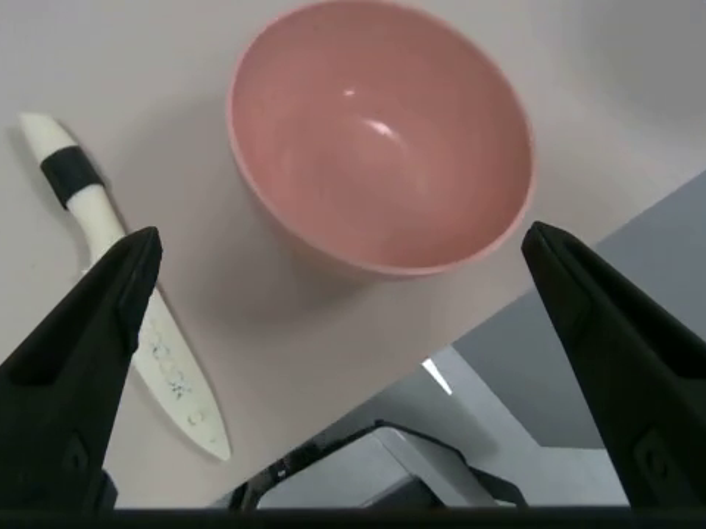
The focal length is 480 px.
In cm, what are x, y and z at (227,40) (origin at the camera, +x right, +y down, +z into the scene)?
(-8.6, -15.2, 32.1)

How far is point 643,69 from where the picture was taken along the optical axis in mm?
430

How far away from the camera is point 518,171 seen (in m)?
0.246

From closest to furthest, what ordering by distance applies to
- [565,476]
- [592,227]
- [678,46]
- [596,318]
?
1. [596,318]
2. [592,227]
3. [678,46]
4. [565,476]

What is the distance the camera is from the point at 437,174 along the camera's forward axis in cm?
28.8

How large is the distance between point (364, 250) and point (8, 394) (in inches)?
8.67

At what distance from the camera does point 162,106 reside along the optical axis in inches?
11.42

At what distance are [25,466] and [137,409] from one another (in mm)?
181

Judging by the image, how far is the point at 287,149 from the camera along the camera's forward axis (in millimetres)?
286

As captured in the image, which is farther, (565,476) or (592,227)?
(565,476)

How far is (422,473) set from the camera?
32.28 inches

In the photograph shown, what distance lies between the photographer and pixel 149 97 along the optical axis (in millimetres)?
290

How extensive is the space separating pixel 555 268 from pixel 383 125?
0.207 m

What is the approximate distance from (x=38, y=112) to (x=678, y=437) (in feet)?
1.056

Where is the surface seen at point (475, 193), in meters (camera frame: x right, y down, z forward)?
(0.064, -0.038, 0.265)

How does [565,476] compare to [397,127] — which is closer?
[397,127]

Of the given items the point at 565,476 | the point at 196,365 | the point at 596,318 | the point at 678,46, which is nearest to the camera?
the point at 596,318

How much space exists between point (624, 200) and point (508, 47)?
147 millimetres

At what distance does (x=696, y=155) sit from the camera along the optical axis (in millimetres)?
409

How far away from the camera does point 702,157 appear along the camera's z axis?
16.13 inches

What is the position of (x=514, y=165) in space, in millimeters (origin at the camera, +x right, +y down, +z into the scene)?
(79, -49, 249)

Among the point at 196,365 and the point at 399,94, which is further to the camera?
the point at 399,94

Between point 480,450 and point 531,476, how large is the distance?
0.141m
